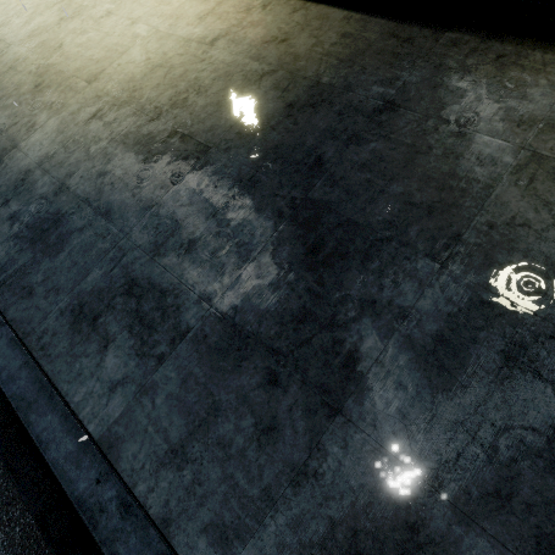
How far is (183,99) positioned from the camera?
4.39m

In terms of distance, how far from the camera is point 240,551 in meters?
2.41

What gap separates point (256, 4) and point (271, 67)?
4.61 feet

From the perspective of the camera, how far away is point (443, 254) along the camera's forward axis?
9.38 ft

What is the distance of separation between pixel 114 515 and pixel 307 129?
11.3 feet

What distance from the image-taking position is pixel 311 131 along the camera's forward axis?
3691mm

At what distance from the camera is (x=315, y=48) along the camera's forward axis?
4.21 meters

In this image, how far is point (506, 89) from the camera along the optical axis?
11.0ft

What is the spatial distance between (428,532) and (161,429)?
1.76 meters

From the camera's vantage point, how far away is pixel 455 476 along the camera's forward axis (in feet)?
7.57

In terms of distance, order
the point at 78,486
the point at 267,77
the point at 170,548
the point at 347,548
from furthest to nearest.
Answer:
the point at 267,77, the point at 78,486, the point at 170,548, the point at 347,548

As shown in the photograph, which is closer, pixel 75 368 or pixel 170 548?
pixel 170 548

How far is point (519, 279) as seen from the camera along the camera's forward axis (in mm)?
2657

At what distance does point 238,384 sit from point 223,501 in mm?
699

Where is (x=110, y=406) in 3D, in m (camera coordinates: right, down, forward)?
(-1.25, 0.96, 3.00)

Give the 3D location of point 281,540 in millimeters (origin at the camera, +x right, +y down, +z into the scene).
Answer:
(19, 1512, 2386)

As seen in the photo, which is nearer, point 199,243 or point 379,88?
point 199,243

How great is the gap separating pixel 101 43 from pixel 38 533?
5891 mm

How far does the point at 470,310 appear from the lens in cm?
265

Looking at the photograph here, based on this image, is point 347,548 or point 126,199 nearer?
point 347,548

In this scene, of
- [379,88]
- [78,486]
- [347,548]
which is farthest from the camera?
[379,88]

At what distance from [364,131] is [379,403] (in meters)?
2.37

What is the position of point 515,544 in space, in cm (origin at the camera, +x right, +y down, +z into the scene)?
(122, 136, 213)
